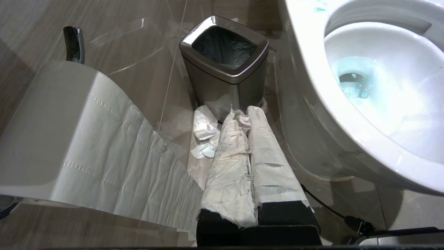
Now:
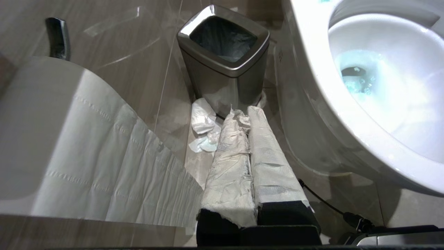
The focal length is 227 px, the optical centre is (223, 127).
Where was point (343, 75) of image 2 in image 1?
[341, 81]
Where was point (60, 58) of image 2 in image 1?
[75, 61]
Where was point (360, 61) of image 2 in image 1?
[357, 67]
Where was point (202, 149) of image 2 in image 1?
[204, 155]
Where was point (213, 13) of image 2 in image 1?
[214, 23]
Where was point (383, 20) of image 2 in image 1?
[378, 28]
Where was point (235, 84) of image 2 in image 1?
[235, 91]
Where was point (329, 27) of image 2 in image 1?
[325, 34]
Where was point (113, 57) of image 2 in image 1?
[120, 65]
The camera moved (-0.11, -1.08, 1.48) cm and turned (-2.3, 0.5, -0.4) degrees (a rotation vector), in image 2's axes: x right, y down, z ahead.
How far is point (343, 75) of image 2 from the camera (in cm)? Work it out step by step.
In image 1: (341, 81)
Lens distortion: small
With the camera's turn undone = (341, 81) rotated by (2.3, -0.5, 0.4) degrees = (340, 72)
Shift in x = 340 - 343 = -3 px, too small to triangulate
Estimated depth ≈ 61.6 cm
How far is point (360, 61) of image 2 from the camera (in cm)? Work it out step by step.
In image 1: (357, 67)
Lens distortion: small
With the camera's turn undone = (357, 67) rotated by (2.3, -0.5, 0.4) degrees = (356, 58)
Shift in x = 356 - 360 = -4 px, too small to triangulate
Estimated depth ≈ 59.8 cm
